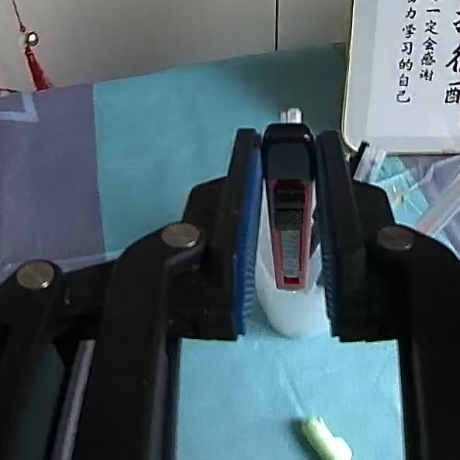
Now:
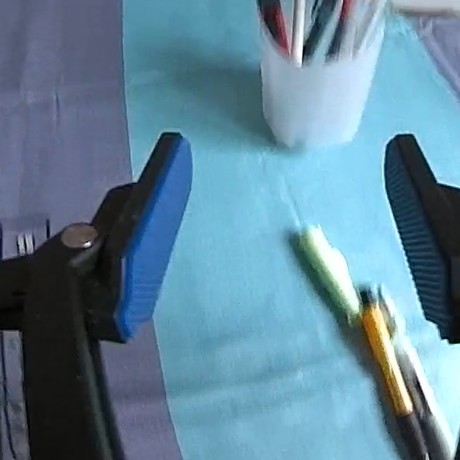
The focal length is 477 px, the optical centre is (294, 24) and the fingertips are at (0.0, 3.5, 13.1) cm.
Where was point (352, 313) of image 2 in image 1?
out of view
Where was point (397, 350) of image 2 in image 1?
out of view
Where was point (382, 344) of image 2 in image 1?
out of view
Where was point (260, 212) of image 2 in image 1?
[260, 397]
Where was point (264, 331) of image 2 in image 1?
out of view
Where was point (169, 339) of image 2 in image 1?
out of view
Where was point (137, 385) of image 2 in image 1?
out of view
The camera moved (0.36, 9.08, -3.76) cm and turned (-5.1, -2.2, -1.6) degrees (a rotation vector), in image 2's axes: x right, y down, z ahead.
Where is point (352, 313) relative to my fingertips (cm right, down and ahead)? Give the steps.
Same point in image 1: out of view, so can't triangulate
Depth ≈ 23.0 cm
Right of the camera ≈ 3.2 cm
Down from the camera ≈ 16.1 cm
From the fingertips = (right, down, depth) − fingertips = (3.2, 16.1, 23.0) − (0.0, 3.5, 13.1) = (3.2, 12.6, 9.9) cm
Between the fingers? no
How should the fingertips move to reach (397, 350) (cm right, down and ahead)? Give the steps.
Same point in image 1: out of view, so can't triangulate
Depth ≈ 21.2 cm
Right of the camera ≈ 5.6 cm
Down from the camera ≈ 17.8 cm
From the fingertips = (right, down, depth) − fingertips = (5.6, 17.8, 21.2) − (0.0, 3.5, 13.1) = (5.6, 14.3, 8.1) cm
Between the fingers? no
